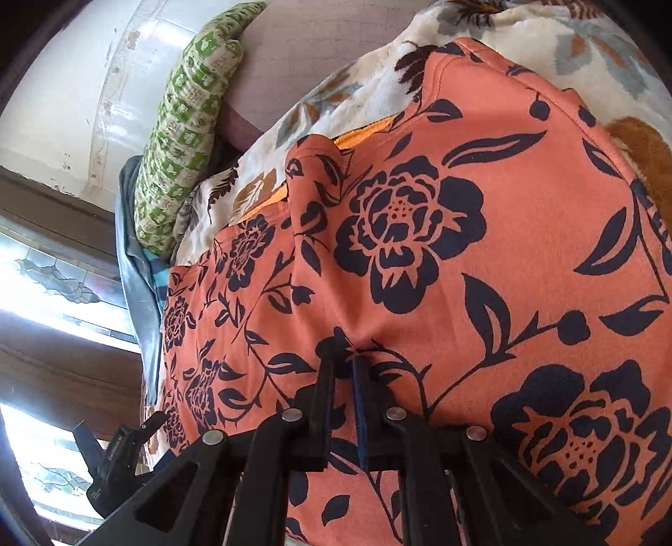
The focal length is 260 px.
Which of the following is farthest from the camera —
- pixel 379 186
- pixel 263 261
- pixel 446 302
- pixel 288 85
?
pixel 288 85

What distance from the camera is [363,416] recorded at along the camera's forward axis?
7.9 centimetres

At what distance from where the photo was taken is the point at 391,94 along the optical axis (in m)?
0.167

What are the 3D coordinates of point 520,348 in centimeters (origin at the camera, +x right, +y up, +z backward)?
(6.1, -1.8, -7.0)

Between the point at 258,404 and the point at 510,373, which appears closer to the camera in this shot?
the point at 510,373

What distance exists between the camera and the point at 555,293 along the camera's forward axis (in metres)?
0.064

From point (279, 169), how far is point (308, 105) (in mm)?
100

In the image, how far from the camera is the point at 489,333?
0.080 m

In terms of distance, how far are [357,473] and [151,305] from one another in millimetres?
619

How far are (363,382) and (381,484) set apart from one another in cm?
5.1

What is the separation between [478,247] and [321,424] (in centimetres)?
8.6

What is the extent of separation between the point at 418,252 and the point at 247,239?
176mm

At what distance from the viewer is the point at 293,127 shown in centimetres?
29.2

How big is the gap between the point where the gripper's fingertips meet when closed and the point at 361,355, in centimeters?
1.9

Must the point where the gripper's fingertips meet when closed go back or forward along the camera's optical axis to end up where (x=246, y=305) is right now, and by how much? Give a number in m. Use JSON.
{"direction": "forward", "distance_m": 0.054}

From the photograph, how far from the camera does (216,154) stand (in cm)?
42.4

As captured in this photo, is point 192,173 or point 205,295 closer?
point 205,295

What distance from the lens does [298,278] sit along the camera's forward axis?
0.144 m

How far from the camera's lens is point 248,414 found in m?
0.141

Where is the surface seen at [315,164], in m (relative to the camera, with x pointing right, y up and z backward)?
(-0.016, 0.083, -0.147)

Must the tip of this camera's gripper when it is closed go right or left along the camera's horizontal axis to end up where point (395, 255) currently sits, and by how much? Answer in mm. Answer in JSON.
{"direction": "right", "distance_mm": 23}

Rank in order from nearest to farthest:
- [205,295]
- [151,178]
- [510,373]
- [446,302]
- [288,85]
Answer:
[510,373] < [446,302] < [205,295] < [288,85] < [151,178]

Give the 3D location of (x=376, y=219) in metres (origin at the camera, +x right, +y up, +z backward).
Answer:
(0.018, 0.038, -0.123)

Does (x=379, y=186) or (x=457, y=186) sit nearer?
(x=457, y=186)

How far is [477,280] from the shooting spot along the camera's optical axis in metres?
0.087

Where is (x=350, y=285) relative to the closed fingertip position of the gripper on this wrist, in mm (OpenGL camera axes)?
(4, 42, 4)

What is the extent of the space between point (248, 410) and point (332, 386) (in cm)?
7.8
